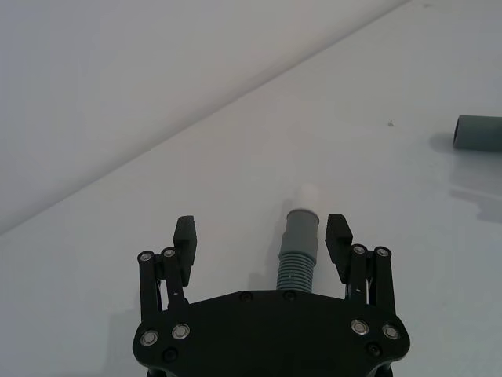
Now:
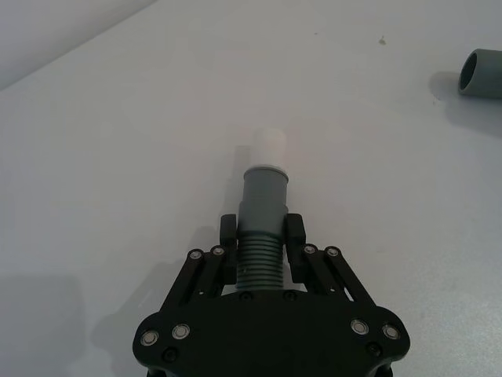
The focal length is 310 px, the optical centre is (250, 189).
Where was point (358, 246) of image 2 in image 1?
hidden
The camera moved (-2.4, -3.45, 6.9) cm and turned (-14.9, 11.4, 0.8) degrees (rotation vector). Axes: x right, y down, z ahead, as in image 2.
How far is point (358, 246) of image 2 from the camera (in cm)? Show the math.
In image 1: hidden, so can't triangulate
Estimated depth ≈ 16.6 cm
